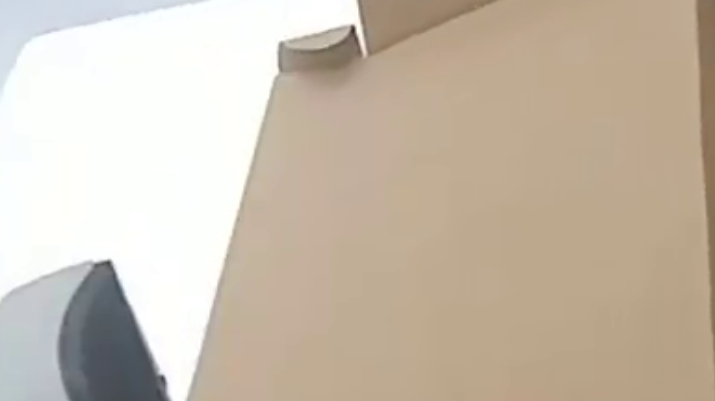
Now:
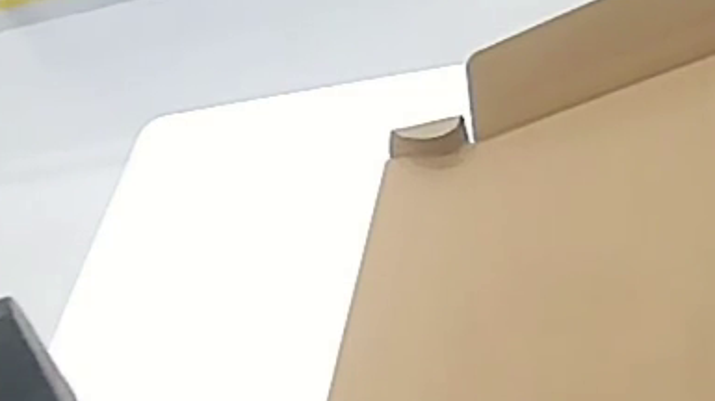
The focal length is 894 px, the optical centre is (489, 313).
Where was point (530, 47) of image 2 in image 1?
out of view
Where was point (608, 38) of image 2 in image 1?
out of view
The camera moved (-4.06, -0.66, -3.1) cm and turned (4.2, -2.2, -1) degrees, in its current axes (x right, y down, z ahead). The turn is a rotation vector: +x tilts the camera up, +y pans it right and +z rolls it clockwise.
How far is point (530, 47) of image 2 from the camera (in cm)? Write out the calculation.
Same point in image 1: out of view, so can't triangulate
Depth ≈ 52.4 cm
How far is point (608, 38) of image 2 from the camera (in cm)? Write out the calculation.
Same point in image 1: out of view, so can't triangulate
Depth ≈ 50.8 cm
